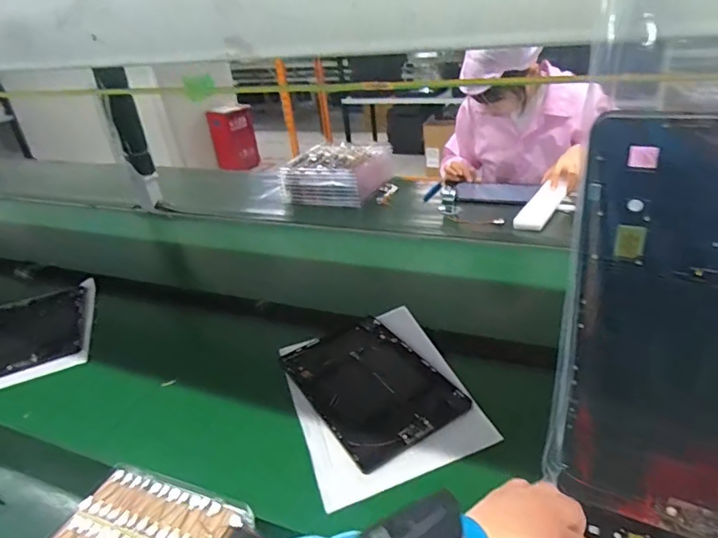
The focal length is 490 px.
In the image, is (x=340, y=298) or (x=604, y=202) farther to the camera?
(x=340, y=298)

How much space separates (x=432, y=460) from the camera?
1.705ft

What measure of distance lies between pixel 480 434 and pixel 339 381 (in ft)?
0.65

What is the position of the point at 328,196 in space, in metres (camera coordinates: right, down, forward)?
(-0.071, -0.180, 1.214)

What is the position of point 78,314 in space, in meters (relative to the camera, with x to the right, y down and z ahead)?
(-0.500, 0.082, 0.917)

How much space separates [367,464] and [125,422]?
1.433 feet

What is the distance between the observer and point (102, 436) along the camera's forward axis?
75.7 cm

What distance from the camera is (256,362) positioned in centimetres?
124.0

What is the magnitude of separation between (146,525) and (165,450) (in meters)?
0.37

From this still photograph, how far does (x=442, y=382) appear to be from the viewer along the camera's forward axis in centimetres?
60.6

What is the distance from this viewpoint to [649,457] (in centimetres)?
24.7

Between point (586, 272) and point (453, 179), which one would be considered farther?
point (453, 179)

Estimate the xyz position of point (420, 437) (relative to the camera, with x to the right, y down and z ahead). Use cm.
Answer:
(7.1, 19.0, 54.5)

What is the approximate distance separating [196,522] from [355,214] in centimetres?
86.8

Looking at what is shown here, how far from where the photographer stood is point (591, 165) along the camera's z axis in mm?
179

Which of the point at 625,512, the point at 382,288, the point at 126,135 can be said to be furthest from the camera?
the point at 126,135

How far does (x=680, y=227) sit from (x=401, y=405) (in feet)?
1.49

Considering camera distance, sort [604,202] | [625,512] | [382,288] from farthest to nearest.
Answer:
[382,288] > [625,512] > [604,202]

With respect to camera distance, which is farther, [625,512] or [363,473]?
[363,473]

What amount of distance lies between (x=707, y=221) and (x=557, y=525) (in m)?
0.29

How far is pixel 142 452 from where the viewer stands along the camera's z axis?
0.79 meters

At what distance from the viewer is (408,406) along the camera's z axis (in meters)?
0.58

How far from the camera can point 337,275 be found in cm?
99.3
